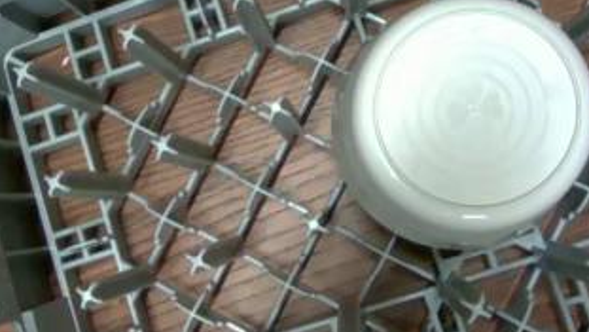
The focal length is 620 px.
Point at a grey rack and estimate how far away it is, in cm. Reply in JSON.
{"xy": [114, 135], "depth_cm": 36.6}
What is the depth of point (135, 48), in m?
0.330
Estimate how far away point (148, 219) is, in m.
0.362
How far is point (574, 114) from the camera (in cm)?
24.8
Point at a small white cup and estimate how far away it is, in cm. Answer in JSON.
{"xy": [464, 116], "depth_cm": 25.2}
